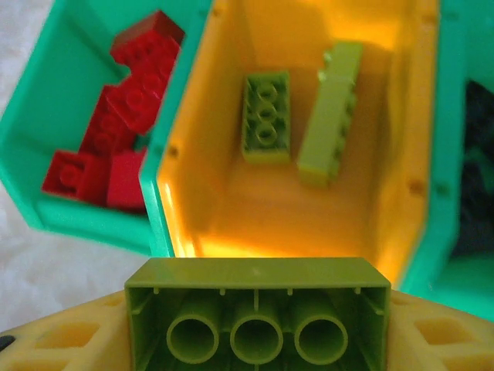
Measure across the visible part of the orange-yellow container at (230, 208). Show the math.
Actual size ≈ 12.1 cm
Opposite edges: (175, 125), (430, 142)
Size in the image = √((430 - 175)² + (142 - 125)²) = 256 px
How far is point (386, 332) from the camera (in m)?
0.075
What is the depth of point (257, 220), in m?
0.214
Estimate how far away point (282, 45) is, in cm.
22.0
